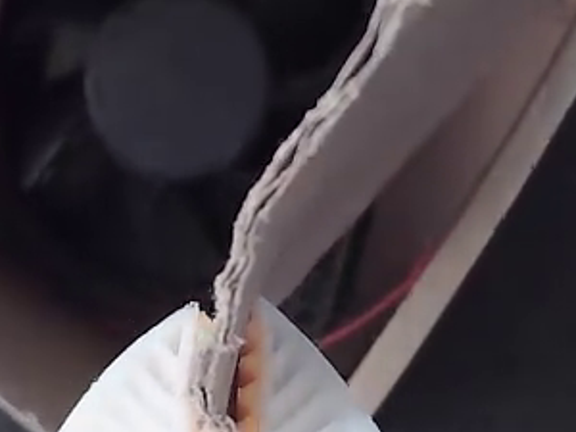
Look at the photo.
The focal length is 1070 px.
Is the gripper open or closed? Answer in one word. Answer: Closed
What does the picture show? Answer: White gripper fingers with ridges hold the edge of a piece of cardboard, with a dark fan and a red wire behind it.
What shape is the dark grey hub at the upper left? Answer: Round, like a disc
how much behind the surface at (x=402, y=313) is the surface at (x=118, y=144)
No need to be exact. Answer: Around 0.06m
